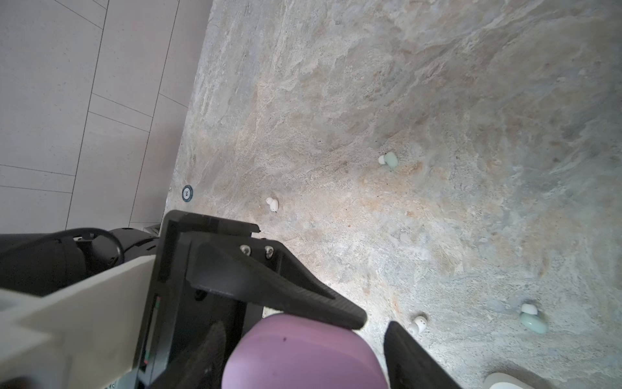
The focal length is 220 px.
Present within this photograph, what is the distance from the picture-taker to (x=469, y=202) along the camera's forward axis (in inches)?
10.78

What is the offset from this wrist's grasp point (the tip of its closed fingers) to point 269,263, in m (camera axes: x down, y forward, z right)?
(-0.019, 0.042, -0.018)

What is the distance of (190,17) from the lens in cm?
57.2

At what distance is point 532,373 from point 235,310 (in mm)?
333

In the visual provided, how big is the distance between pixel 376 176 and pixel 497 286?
0.191 meters

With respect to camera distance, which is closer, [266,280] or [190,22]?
[266,280]

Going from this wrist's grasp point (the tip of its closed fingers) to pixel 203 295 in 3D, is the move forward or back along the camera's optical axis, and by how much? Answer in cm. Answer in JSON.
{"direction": "forward", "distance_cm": 1.9}

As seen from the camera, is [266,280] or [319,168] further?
[319,168]

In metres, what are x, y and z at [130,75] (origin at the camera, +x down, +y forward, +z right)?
(-0.297, 0.511, -0.397)

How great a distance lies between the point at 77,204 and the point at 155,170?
18.0 cm

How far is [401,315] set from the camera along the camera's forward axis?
305mm

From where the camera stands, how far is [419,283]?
296mm

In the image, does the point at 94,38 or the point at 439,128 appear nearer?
the point at 439,128

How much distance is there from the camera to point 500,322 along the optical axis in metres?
0.254

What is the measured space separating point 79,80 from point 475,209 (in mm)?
740

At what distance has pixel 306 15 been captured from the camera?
1.334 feet

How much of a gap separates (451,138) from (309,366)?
0.319 m

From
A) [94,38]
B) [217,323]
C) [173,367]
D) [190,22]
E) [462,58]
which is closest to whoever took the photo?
[173,367]

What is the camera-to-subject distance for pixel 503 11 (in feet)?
0.876

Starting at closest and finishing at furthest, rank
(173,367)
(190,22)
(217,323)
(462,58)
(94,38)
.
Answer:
(173,367)
(217,323)
(462,58)
(94,38)
(190,22)

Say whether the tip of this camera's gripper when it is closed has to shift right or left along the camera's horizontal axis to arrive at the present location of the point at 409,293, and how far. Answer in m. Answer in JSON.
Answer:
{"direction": "right", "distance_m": 0.153}

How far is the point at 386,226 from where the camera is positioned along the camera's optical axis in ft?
1.051

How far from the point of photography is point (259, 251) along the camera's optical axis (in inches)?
5.00

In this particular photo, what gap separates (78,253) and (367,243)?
0.315 meters

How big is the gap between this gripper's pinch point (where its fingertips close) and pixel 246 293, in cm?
2.8

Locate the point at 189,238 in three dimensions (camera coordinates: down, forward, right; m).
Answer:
(0.012, 0.103, -0.052)

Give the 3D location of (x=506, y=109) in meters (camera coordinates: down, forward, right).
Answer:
(-0.114, 0.261, 0.248)
